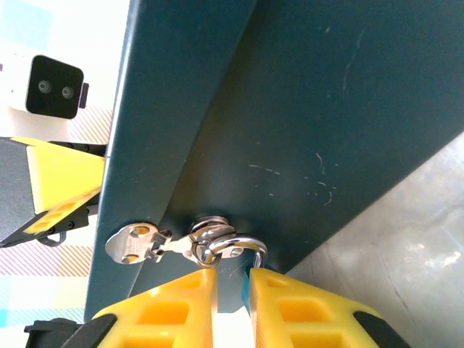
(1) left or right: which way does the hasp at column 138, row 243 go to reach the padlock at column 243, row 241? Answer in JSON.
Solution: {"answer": "right"}
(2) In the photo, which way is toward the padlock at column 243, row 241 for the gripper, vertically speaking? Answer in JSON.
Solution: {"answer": "up"}
